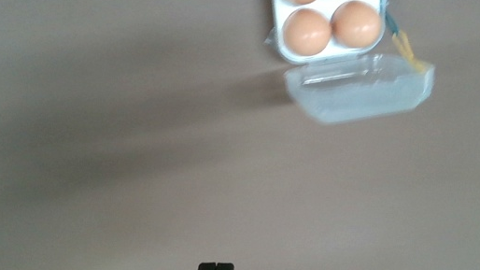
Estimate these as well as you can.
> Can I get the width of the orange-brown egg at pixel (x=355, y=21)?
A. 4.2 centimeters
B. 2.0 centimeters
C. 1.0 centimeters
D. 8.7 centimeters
A. 4.2 centimeters
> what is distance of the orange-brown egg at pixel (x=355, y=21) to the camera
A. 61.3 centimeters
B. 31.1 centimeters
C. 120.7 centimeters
B. 31.1 centimeters
